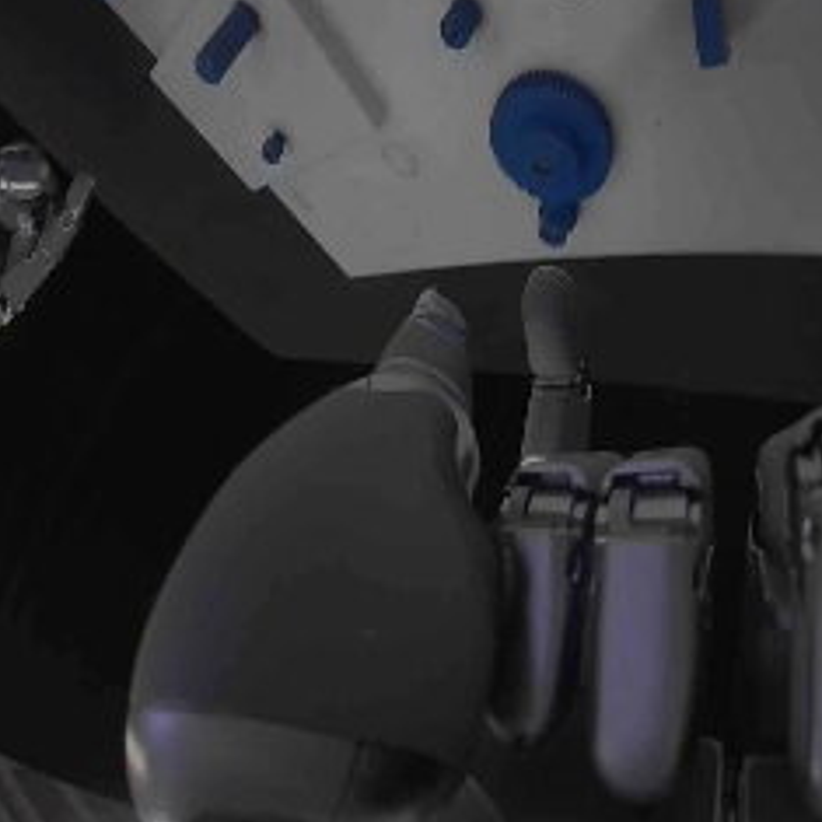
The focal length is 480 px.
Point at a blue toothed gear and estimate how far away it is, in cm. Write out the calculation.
Position in the image: (550, 134)
Endpoints: (516, 78), (586, 195)
Size in the image = √((586 - 516)² + (195 - 78)²) = 136 px
Real size ≈ 5.7 cm
Distance from the camera = focal length · real size / size in the image = 480 · 5.7 / 136 = 20.1 cm
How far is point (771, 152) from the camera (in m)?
0.173
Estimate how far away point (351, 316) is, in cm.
47.9
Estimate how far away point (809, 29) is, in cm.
12.6
